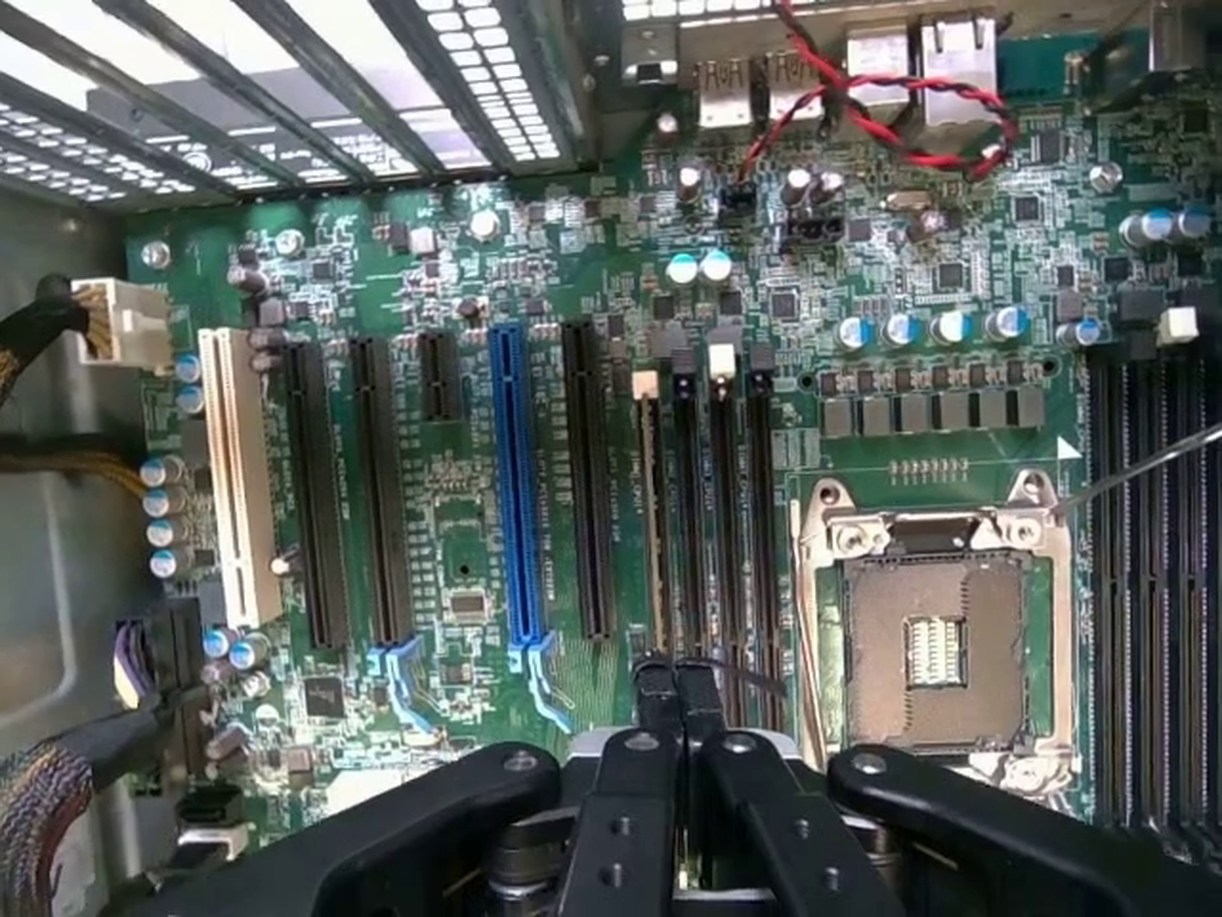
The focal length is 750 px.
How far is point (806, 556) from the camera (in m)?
0.21
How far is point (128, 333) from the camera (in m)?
0.20
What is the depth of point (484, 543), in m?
0.22
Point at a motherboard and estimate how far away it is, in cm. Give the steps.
Location: (520, 438)
Edge pixels: (169, 457), (1089, 427)
Size in the image = sqrt((1089 - 169)**2 + (457 - 427)**2) = 920 px
True size ~ 26.7 cm
Depth = focal length * true size / size in the image = 750 * 26.7 / 920 = 21.8 cm
